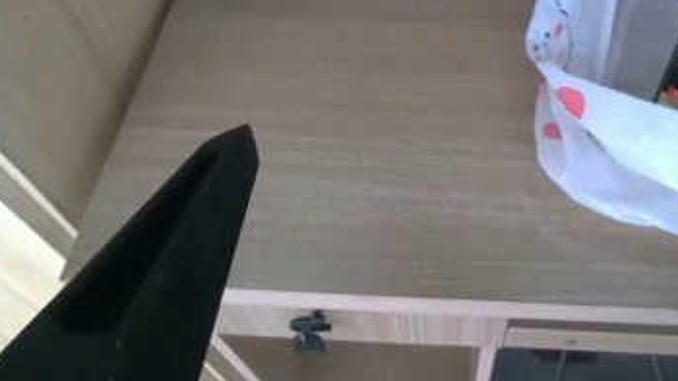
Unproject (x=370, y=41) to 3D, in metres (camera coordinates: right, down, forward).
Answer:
(0.029, -0.131, 0.564)

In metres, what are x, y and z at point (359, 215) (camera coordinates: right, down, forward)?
(0.016, 0.018, 0.472)

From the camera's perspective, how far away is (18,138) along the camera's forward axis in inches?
18.34

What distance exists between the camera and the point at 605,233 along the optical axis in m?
0.440

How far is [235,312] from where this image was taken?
1.682 feet

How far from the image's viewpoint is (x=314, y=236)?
18.41 inches

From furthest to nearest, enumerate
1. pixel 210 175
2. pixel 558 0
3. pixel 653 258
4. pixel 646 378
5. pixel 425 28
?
pixel 646 378
pixel 425 28
pixel 558 0
pixel 653 258
pixel 210 175

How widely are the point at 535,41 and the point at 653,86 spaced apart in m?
0.121

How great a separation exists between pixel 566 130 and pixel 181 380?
39.5 centimetres

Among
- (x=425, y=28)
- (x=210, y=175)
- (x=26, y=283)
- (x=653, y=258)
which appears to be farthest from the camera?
(x=26, y=283)

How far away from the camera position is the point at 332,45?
567 millimetres

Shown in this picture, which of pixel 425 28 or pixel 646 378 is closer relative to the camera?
pixel 425 28

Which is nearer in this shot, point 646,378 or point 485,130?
point 485,130

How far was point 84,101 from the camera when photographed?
526 mm

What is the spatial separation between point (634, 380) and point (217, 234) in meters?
1.111

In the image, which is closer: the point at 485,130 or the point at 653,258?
the point at 653,258

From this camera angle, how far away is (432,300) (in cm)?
43.1

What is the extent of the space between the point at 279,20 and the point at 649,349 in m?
0.439

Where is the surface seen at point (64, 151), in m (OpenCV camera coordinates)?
(-0.200, -0.029, 0.513)

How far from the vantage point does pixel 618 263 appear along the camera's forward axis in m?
0.427

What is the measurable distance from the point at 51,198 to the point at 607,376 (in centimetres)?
91.6

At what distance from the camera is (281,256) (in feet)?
1.517

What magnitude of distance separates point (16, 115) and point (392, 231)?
26.1 cm
